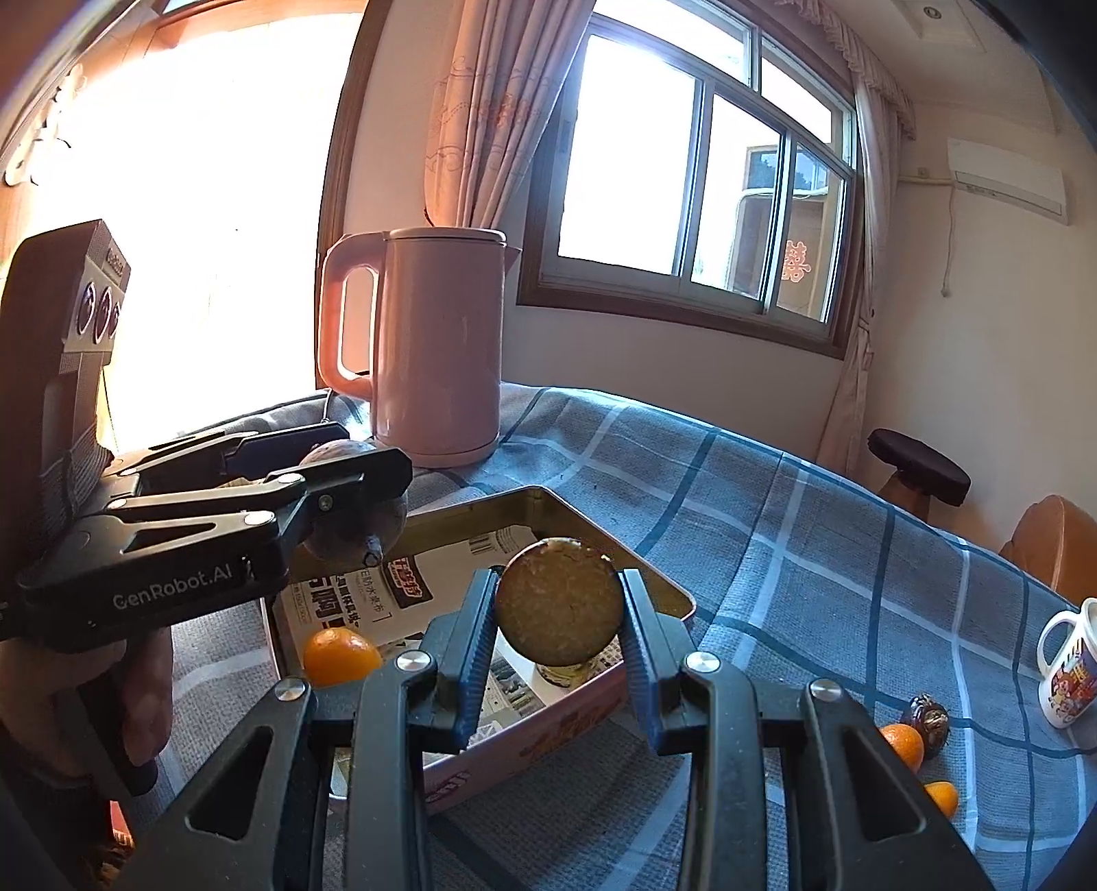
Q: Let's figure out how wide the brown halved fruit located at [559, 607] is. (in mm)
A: 33 mm.
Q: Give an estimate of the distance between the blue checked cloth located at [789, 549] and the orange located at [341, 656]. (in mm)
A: 338 mm.
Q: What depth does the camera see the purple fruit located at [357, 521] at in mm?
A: 133 mm.
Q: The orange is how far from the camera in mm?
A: 162 mm.
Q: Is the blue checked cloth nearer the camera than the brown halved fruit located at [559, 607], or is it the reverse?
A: The brown halved fruit.
